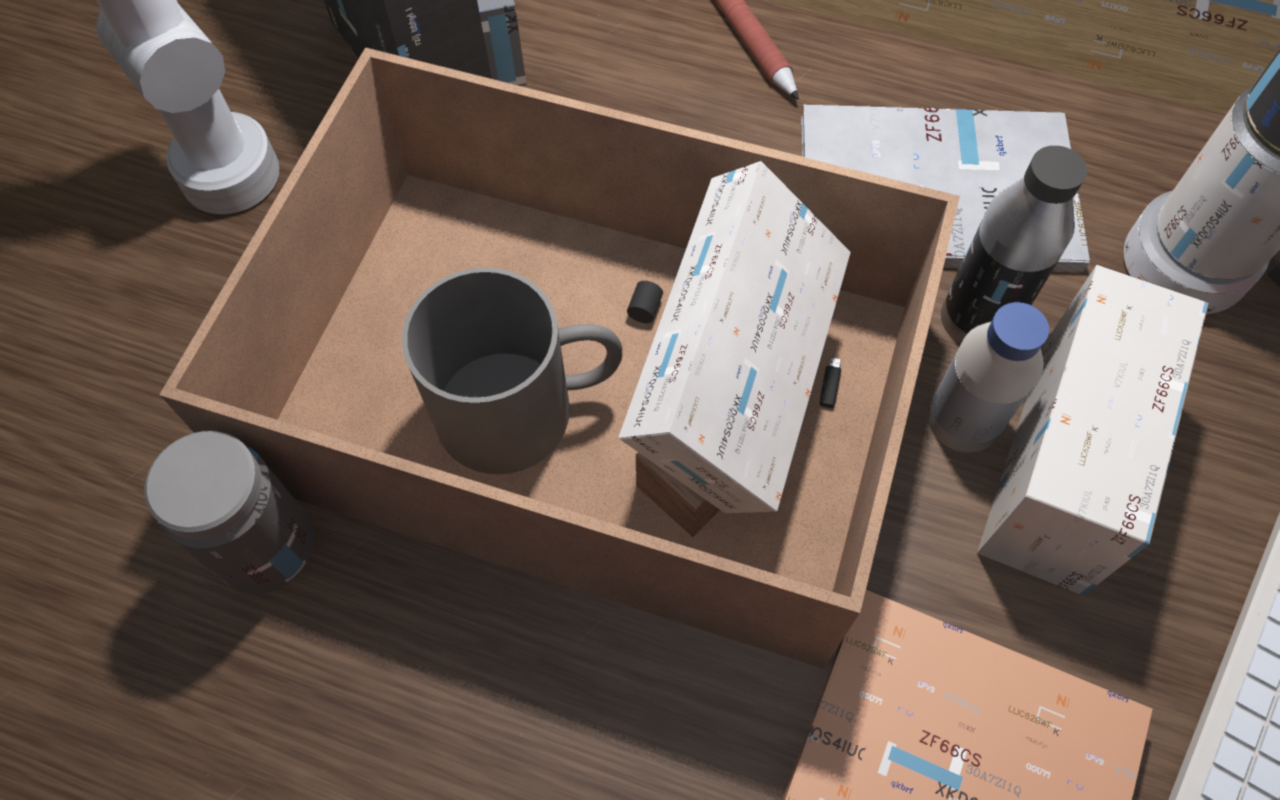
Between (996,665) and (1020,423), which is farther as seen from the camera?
(1020,423)

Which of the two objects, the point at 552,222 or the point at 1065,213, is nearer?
the point at 1065,213

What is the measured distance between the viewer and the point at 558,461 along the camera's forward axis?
2.213 feet

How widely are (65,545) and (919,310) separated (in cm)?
53.2

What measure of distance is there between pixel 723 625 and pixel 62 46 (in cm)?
68.9

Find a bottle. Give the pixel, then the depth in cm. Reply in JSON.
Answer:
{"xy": [989, 378], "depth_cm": 60.2}

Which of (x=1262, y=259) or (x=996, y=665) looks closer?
(x=996, y=665)

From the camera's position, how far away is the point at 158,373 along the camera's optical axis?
708mm

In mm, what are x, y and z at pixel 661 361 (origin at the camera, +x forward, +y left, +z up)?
(572, -12, 21)

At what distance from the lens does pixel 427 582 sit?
2.109 feet

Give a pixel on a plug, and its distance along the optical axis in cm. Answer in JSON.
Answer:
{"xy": [830, 383], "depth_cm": 69.1}

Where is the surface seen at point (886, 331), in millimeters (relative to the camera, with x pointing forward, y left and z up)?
(715, -166, 46)

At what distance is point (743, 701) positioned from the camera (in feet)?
2.000

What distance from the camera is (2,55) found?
83.7 centimetres

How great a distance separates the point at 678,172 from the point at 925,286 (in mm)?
174

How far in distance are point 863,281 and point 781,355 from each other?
14.3 cm

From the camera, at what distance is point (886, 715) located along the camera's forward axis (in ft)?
1.914

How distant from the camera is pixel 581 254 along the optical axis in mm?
745

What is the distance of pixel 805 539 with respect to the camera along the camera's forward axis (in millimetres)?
650
